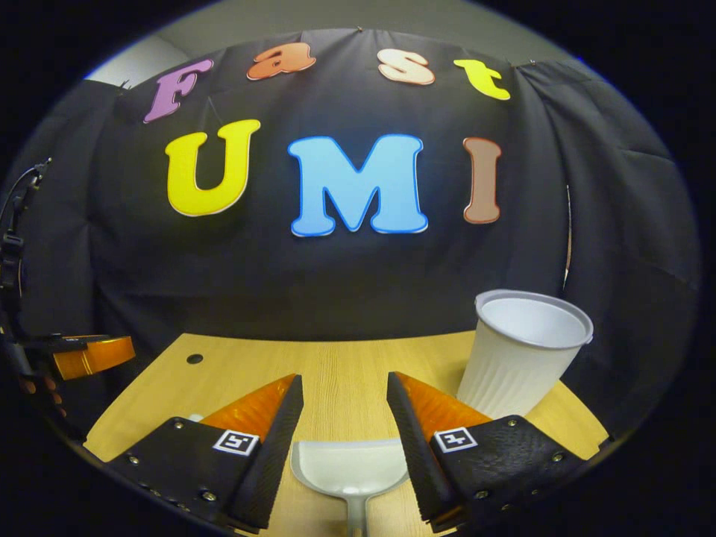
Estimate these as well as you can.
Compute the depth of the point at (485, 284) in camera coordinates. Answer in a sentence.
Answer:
Looking through the camera, the point at (485, 284) is about 57.3 cm away.
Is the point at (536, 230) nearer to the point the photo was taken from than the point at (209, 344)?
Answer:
No
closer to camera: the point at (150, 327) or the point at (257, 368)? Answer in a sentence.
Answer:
Of the point at (150, 327) and the point at (257, 368), the shallower in depth is the point at (257, 368).
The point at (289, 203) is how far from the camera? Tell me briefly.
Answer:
The point at (289, 203) is at a depth of 47.8 cm.
